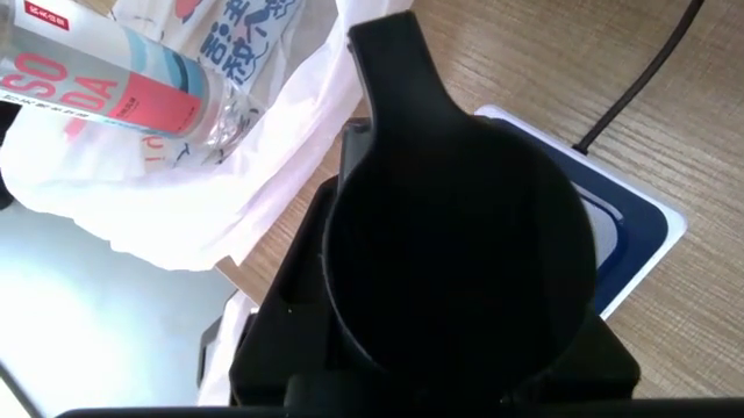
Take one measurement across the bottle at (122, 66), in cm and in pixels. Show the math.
True size ≈ 5.1 cm
Endpoints: (110, 123), (131, 30)
Size in pixels = √((131 - 110)² + (123 - 30)²) = 95 px
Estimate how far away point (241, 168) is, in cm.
19.7
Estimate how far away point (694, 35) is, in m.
0.182
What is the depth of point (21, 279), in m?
1.300
